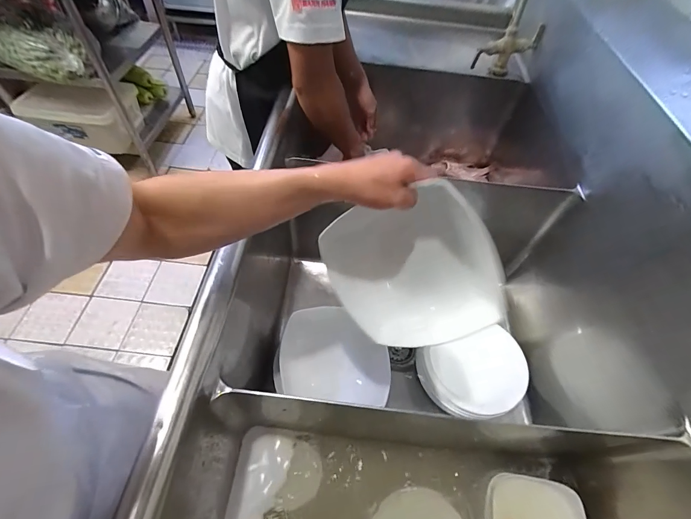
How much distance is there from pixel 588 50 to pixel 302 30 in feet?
2.156

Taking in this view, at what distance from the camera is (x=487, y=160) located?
1.137m

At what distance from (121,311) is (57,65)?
0.936m

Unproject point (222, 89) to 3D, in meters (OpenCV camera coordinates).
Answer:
(-0.281, -0.388, 0.765)

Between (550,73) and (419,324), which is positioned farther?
(550,73)

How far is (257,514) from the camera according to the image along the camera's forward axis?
1.789 ft

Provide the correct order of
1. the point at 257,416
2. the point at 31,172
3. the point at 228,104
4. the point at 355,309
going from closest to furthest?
the point at 31,172 → the point at 355,309 → the point at 257,416 → the point at 228,104

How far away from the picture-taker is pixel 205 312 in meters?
0.417

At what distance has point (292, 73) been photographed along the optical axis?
2.052 ft

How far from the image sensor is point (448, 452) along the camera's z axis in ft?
1.997

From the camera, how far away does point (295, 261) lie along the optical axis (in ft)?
3.083

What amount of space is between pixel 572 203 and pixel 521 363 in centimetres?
35.0

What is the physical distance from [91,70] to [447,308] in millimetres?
1575

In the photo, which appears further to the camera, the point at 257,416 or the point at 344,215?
the point at 257,416

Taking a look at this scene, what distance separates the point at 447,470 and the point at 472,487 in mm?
48

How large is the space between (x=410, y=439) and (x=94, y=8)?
2127 mm

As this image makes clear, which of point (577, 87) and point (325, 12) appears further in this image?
point (577, 87)

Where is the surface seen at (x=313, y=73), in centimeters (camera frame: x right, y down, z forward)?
(-5.9, -34.1, 61.4)

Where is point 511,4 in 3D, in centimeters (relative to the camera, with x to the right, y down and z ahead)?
(54.5, -83.9, 110.2)

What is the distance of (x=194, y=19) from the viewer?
7.493ft

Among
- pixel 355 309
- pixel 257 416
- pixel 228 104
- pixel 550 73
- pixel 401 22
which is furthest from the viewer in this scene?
pixel 401 22

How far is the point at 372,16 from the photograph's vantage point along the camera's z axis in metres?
1.113

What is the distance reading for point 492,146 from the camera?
3.661 ft
